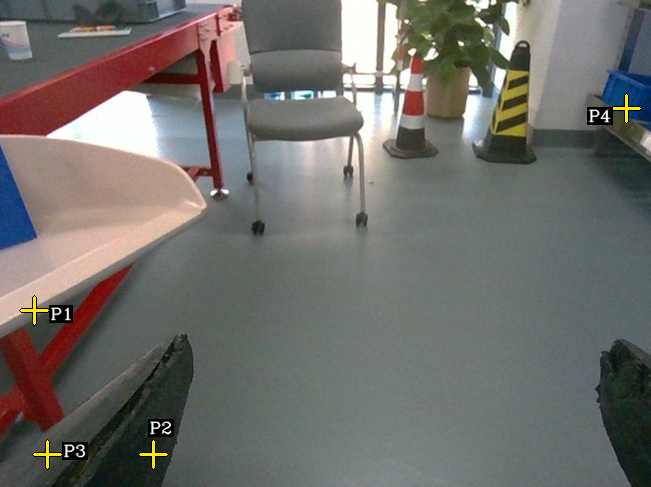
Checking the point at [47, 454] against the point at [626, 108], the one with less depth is the point at [47, 454].
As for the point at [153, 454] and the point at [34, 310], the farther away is the point at [34, 310].
